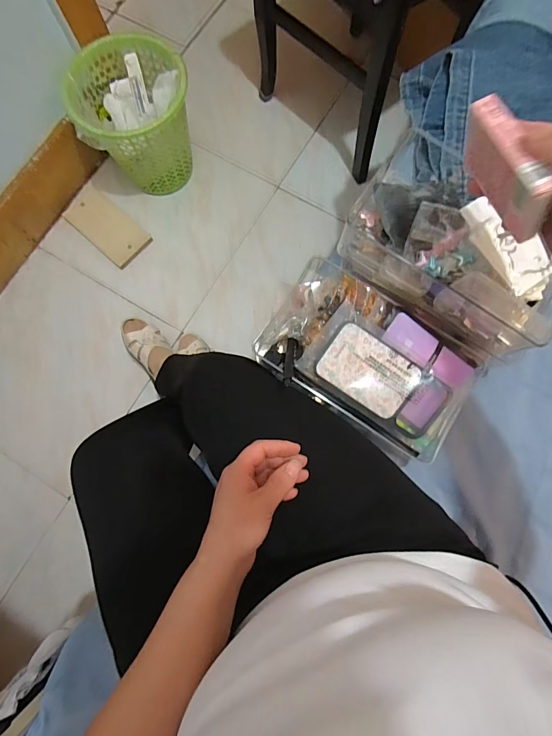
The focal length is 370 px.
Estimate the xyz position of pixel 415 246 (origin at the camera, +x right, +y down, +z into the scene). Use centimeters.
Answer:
(16.3, -14.2, 43.8)

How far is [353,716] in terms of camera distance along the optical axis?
15.3 centimetres

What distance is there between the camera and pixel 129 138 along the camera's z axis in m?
0.852

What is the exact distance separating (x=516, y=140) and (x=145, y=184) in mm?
1001

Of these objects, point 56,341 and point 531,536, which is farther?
point 56,341

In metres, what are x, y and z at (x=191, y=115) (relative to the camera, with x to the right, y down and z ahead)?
(-0.260, -0.775, 1.148)

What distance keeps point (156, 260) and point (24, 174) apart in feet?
1.218

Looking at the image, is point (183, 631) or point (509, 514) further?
point (509, 514)

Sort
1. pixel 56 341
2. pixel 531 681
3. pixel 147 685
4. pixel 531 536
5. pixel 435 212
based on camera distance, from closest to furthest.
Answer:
pixel 531 681 → pixel 147 685 → pixel 435 212 → pixel 531 536 → pixel 56 341

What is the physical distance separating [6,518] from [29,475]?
0.113 meters

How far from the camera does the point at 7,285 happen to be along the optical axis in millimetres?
1034

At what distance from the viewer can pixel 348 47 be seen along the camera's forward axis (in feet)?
4.035

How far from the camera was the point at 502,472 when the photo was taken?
50.0 centimetres

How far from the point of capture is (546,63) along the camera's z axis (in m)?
0.588

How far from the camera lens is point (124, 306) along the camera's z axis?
102.1cm

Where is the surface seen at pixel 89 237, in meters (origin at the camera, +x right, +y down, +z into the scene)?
(-0.528, -0.370, 1.061)

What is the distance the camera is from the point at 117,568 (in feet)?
1.486

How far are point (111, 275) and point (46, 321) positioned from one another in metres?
0.211

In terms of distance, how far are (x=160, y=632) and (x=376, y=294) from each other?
0.412m

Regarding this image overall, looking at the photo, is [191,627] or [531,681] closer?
[531,681]

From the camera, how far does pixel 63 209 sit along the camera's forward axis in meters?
1.088

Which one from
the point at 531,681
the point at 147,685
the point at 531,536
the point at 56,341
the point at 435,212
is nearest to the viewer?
the point at 531,681

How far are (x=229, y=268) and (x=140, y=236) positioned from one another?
277 millimetres
